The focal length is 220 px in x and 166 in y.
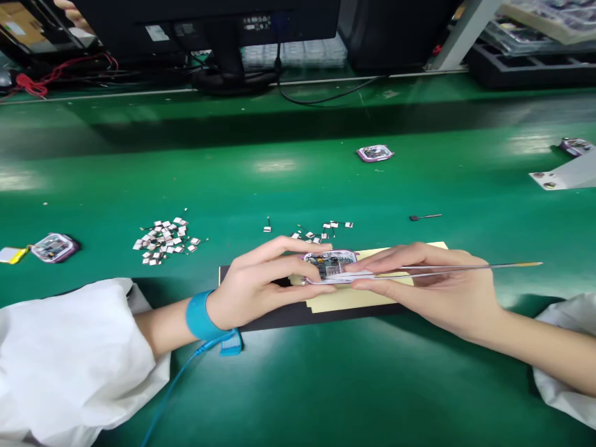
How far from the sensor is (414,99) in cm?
51.7

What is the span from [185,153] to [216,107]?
0.728 feet

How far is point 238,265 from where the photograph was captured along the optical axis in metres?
0.169

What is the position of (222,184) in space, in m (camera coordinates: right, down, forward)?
(-0.114, -0.079, 0.316)

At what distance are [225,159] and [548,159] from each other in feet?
1.688

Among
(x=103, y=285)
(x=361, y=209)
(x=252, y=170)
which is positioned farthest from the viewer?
(x=252, y=170)

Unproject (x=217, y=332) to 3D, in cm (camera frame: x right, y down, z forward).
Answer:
(-7.0, 12.5, 18.8)

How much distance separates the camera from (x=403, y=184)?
315 mm

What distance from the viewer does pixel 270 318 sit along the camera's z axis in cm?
21.7

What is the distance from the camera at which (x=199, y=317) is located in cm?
18.1

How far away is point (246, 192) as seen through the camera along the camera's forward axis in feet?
1.002

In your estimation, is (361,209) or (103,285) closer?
(103,285)

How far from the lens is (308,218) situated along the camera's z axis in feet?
0.914

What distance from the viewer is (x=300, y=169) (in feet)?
1.114

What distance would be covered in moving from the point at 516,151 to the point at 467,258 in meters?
0.392

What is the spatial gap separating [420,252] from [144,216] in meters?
0.320

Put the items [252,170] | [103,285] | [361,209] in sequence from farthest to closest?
[252,170] > [361,209] > [103,285]

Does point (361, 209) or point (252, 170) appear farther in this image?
point (252, 170)

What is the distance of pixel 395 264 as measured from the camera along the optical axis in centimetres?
15.2

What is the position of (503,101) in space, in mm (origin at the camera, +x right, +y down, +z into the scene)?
(427, -340, 458)

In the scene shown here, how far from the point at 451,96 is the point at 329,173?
43.5cm

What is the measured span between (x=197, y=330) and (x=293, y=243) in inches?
4.91
